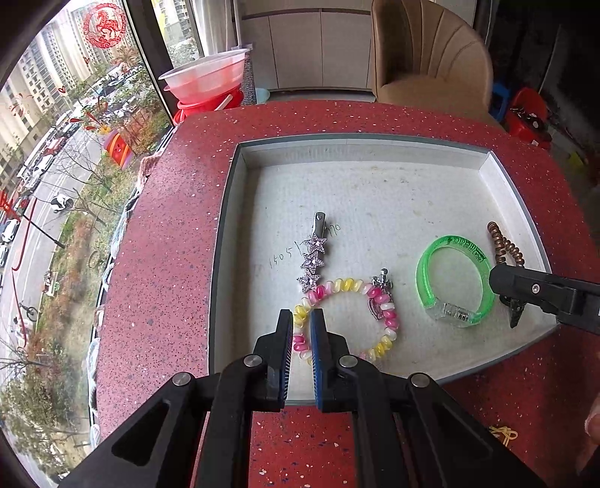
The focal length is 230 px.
I want to know how far point (242, 240) is from the camera.
A. 18.9 cm
B. 38.2 cm
A

I want to know how far point (183, 158) is from the camera.
A. 25.2 cm
B. 39.5 cm
C. 16.0 cm
D. 61.9 cm
A

I want to know how far point (294, 393) is from the camera.
A. 5.6 cm
B. 21.4 cm
C. 13.7 cm
D. 8.8 cm
C

I want to know how far point (162, 103) is from the camera.
A. 80.0 cm
B. 141.1 cm
A

I want to know how far point (327, 408) is from the camera.
A. 6.4 cm
B. 16.3 cm
C. 4.0 cm
D. 10.2 cm
A

I want to know how far point (206, 256) is from the camera.
A. 10.4 cm
B. 19.0 cm
B

Could you tell me how far apart point (162, 103) and point (206, 256) really are?
A. 115.1 cm
B. 211.0 cm
A

